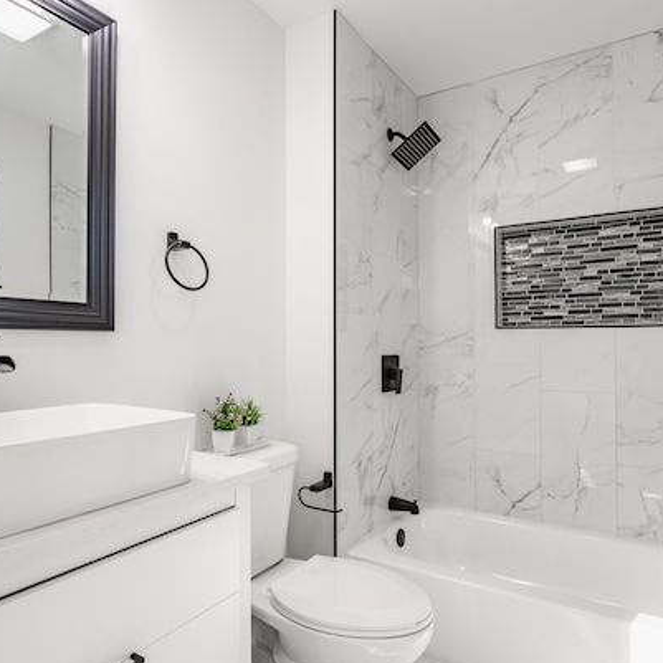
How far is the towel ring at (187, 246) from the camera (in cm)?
168.3
